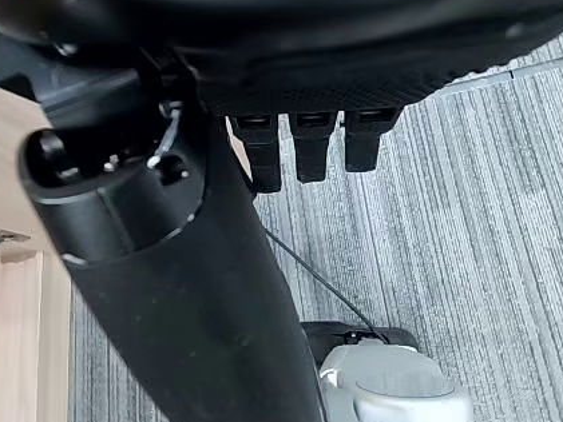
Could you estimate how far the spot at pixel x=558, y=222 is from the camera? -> Depth: 58.7 cm.
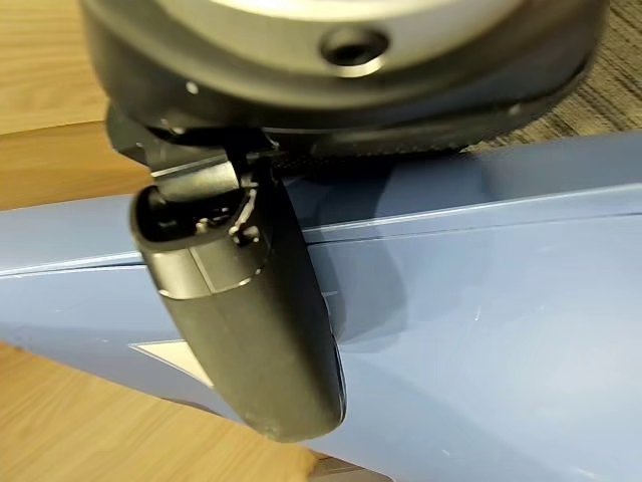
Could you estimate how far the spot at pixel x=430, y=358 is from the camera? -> Depth: 11.4 cm.
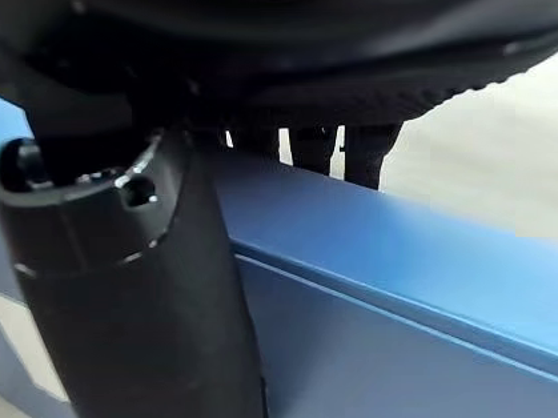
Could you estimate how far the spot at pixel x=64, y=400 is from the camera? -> Depth: 18.2 cm.
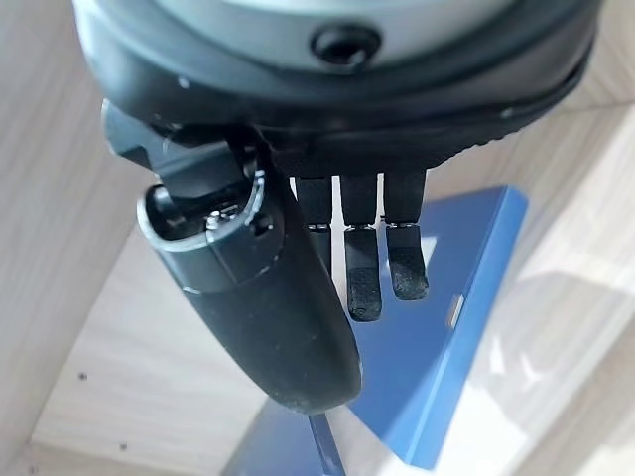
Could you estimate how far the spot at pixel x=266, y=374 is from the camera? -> Depth: 7.4 cm.
